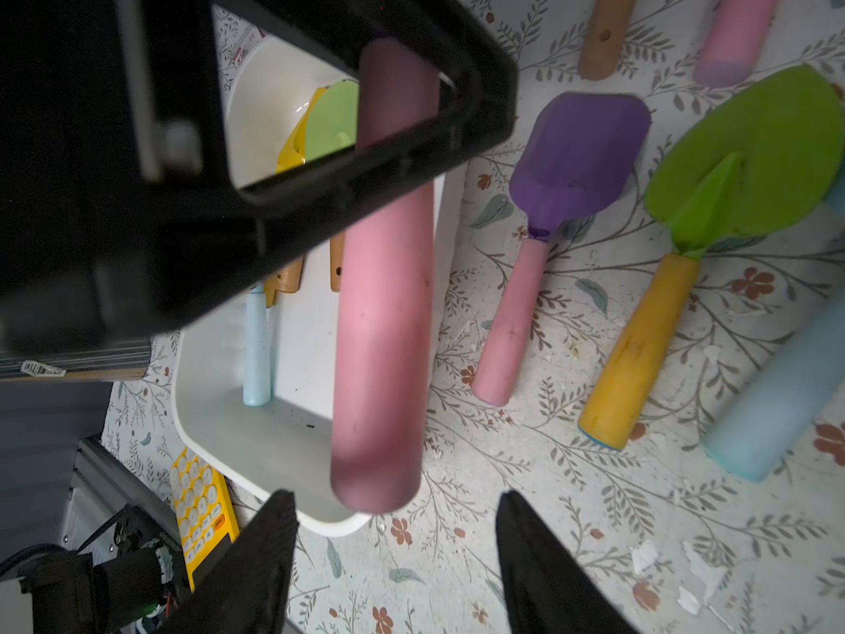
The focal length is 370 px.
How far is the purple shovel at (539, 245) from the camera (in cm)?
22.4
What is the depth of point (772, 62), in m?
0.20
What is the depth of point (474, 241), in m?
0.28
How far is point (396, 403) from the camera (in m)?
0.08
